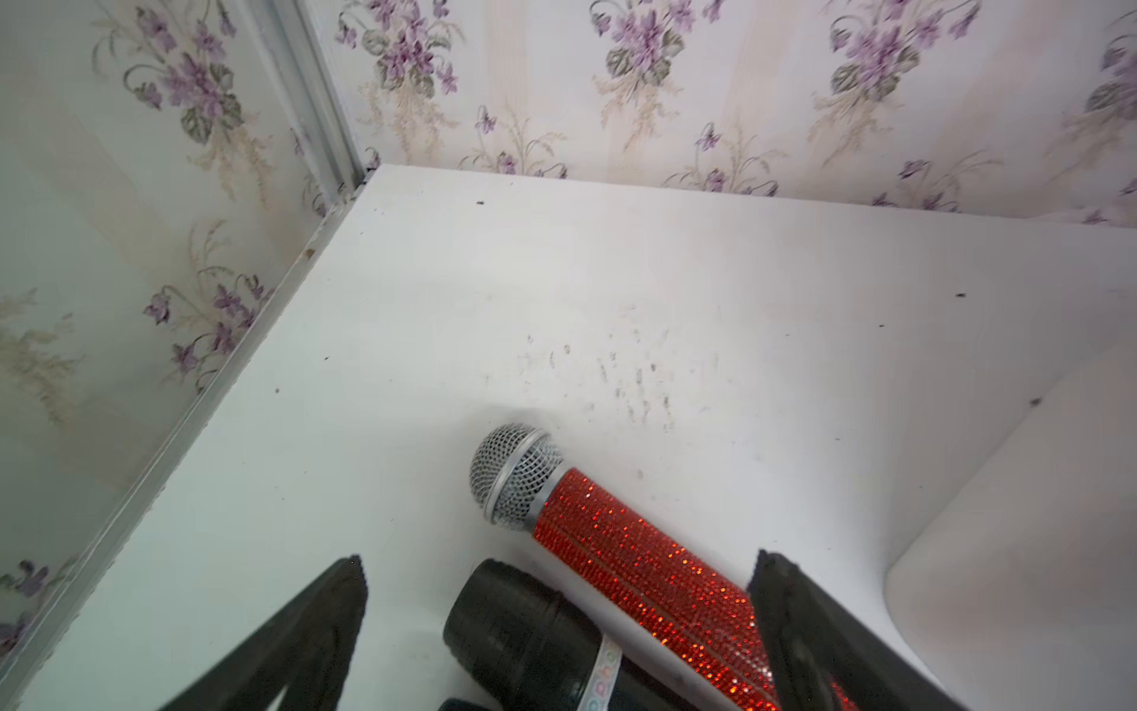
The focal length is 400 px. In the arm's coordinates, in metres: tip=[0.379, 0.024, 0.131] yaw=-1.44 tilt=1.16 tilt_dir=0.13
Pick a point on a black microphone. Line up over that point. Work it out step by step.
Black microphone: at (523, 627)
Where the gripper would land: (564, 628)
Error right in the picture ≈ -0.016 m
Error up in the picture ≈ 0.000 m
Picture right, in the arm's axes = (cos(yaw), sin(yaw)) = (cos(-1.44), sin(-1.44)) = (0.130, -0.991)
Picture up, in the arm's axes = (-sin(yaw), cos(yaw)) = (0.991, 0.130)
Move = error right · picture right + error up · picture up = -0.016 · (0.130, -0.991) + 0.000 · (0.991, 0.130) = (-0.002, 0.016) m
Goal = tip + move = (0.379, 0.024) + (-0.002, 0.016) = (0.377, 0.040) m
Distance to move = √((-0.002)² + 0.016²) = 0.016 m
Lined up already (within 0.02 m)? 0.016 < 0.02, so yes
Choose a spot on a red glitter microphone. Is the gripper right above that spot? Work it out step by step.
Red glitter microphone: at (646, 572)
Where the gripper would land: (564, 628)
Error right in the picture ≈ 0.037 m
Error up in the picture ≈ 0.020 m
Picture right, in the arm's axes = (cos(yaw), sin(yaw)) = (cos(-1.44), sin(-1.44)) = (0.130, -0.991)
Picture up, in the arm's axes = (-sin(yaw), cos(yaw)) = (0.991, 0.130)
Move = error right · picture right + error up · picture up = 0.037 · (0.130, -0.991) + 0.020 · (0.991, 0.130) = (0.025, -0.034) m
Goal = tip + move = (0.379, 0.024) + (0.025, -0.034) = (0.404, -0.010) m
Distance to move = √(0.025² + (-0.034)²) = 0.042 m
Lined up (within 0.02 m)? 0.042 ≥ 0.02, so no
